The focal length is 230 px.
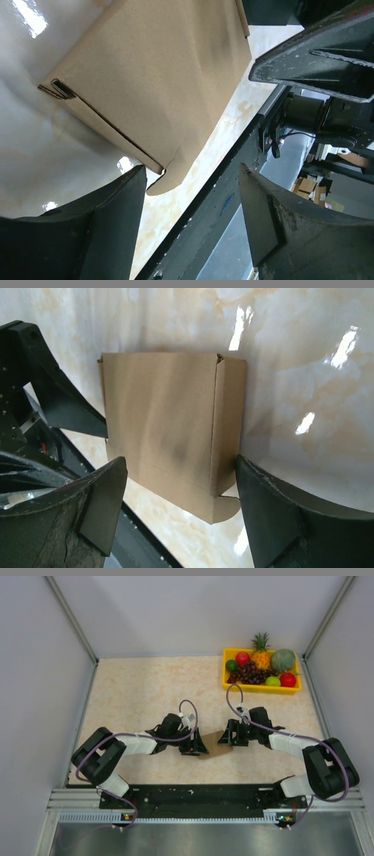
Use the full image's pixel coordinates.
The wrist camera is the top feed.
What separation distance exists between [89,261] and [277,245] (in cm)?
6.3

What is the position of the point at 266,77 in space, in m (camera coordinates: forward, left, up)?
(0.139, -0.047, 0.038)

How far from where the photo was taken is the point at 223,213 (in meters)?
0.336

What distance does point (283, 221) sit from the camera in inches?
2.97

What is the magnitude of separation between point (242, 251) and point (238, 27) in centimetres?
48.1

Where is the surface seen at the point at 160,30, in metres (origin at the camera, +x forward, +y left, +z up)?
(0.122, 0.016, 0.059)

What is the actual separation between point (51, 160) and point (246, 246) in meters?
0.518

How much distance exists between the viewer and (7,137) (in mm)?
98

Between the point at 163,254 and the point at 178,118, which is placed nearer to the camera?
the point at 178,118

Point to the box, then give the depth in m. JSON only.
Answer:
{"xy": [158, 76], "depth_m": 0.128}

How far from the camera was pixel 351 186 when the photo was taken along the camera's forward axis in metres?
3.860

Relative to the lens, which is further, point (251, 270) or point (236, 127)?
point (251, 270)

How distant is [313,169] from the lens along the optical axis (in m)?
4.289

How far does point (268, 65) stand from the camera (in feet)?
0.432

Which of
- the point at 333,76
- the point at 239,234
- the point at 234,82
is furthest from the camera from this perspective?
the point at 239,234

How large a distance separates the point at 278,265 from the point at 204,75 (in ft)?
0.396

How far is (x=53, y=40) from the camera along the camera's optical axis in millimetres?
101

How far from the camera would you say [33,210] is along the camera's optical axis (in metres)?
0.117
